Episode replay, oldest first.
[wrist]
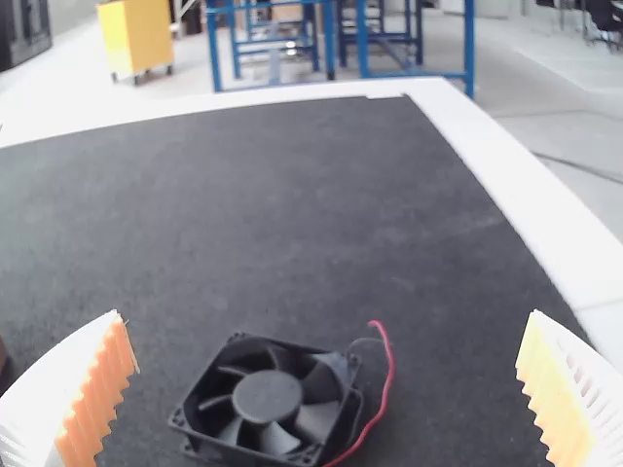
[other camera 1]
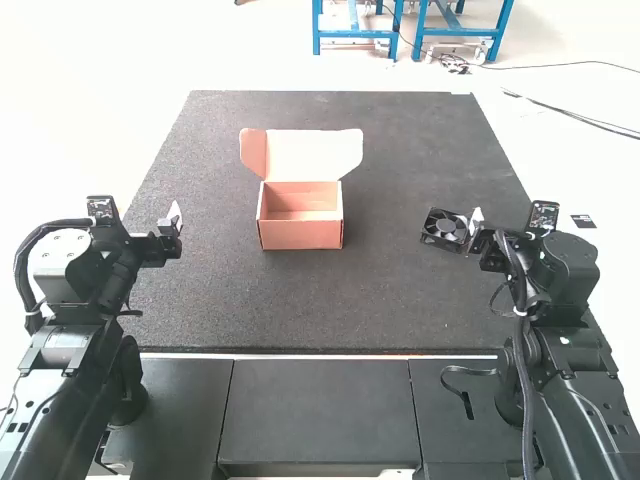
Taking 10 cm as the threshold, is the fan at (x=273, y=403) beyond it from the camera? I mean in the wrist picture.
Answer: yes
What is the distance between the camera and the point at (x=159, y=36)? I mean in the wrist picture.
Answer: Depth: 448.1 cm.
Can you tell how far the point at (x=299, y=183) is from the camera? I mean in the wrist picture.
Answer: The camera is 61.9 cm from the point at (x=299, y=183).
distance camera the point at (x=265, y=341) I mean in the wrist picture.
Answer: 33.5 cm.
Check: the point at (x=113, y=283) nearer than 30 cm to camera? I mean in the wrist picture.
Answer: no
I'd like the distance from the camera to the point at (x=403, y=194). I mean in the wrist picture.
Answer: Roughly 58.0 cm.
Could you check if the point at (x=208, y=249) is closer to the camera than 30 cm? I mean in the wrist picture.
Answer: no
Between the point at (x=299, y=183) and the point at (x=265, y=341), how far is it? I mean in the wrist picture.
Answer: Around 31.3 cm, point to point.
